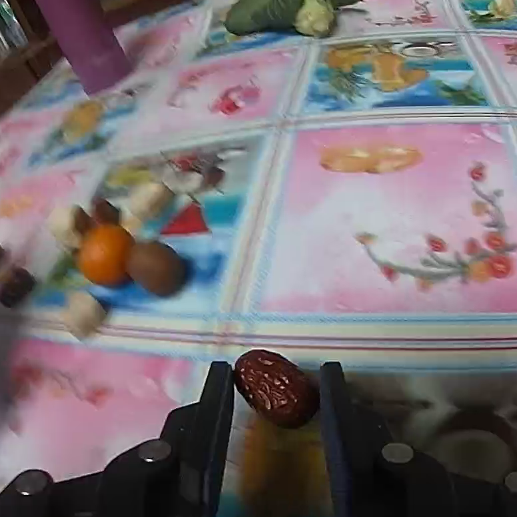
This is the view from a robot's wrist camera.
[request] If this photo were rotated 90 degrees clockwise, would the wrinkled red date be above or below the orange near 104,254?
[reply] Below
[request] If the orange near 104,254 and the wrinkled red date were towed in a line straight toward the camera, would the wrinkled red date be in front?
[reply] Yes
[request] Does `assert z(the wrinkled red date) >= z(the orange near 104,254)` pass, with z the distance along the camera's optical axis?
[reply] No
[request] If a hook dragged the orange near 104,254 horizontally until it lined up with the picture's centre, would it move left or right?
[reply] Right
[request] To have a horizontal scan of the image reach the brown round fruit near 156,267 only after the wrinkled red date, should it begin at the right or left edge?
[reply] Right
